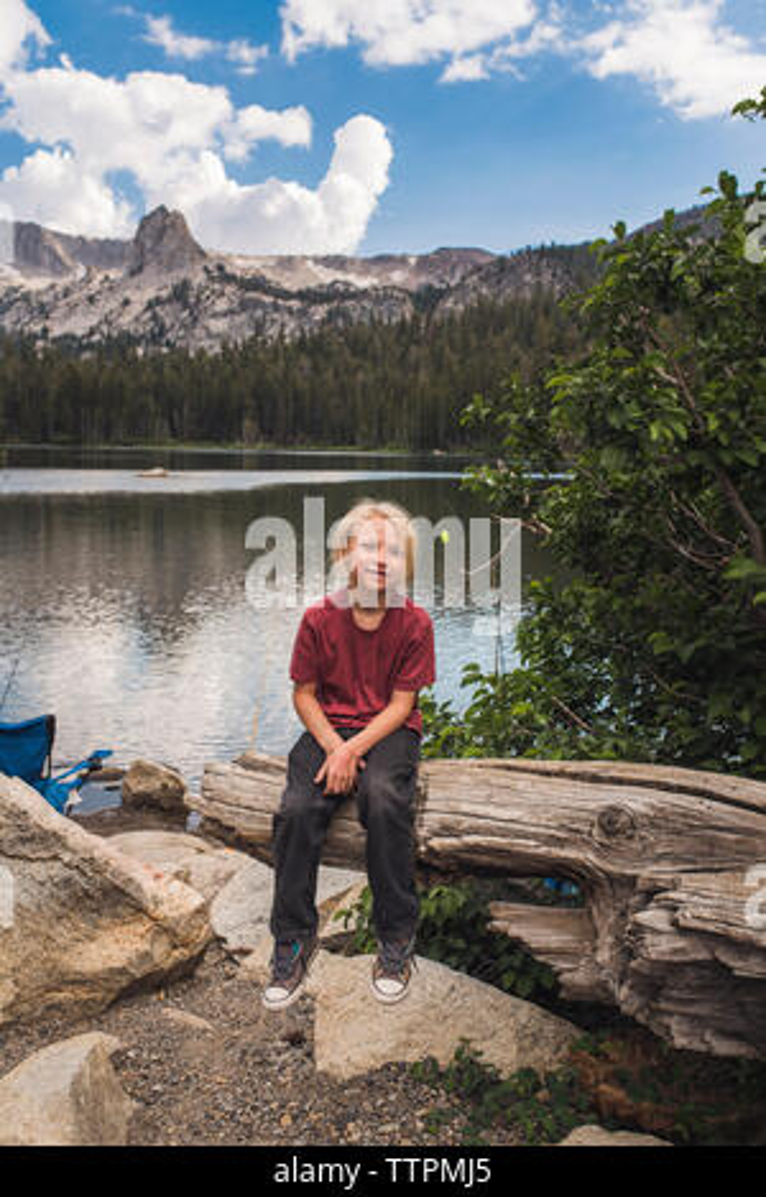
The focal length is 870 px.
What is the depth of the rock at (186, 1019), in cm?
550.8
